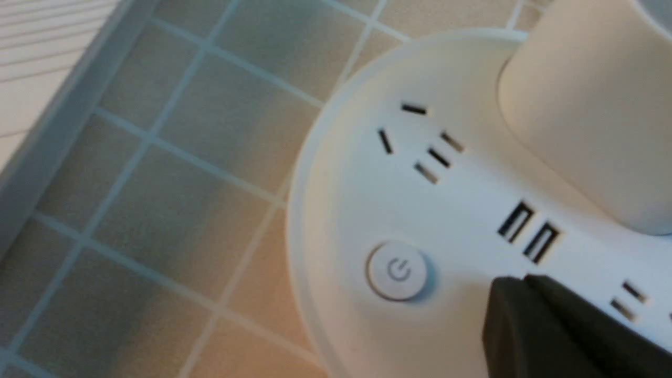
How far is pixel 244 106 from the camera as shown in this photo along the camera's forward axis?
0.528 ft

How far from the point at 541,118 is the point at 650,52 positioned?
0.114ft

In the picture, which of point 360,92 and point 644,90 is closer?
point 644,90

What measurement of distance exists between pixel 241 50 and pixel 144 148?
0.154 ft

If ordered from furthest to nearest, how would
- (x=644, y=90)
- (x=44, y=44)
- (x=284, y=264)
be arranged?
1. (x=284, y=264)
2. (x=44, y=44)
3. (x=644, y=90)

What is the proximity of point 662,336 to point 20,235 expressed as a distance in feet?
0.609

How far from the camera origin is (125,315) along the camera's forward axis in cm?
14.2

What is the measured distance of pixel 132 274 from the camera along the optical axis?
14.5cm

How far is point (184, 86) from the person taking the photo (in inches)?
6.32

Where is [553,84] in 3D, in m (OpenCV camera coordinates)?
(0.052, -0.026, 0.114)

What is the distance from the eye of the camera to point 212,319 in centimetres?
14.4

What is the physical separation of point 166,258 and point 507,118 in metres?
0.110

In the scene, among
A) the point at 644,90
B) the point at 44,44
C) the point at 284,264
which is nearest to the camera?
the point at 644,90

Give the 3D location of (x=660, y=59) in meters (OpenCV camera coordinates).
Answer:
(0.061, -0.025, 0.089)

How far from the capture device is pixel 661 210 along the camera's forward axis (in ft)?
0.395

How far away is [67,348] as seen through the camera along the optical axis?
0.139 m

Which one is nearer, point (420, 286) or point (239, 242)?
point (420, 286)

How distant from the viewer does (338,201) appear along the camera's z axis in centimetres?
12.9

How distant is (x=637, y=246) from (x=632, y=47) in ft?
0.215

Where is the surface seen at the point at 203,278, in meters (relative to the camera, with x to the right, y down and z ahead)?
(-0.041, 0.026, 0.147)

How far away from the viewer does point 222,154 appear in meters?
0.156
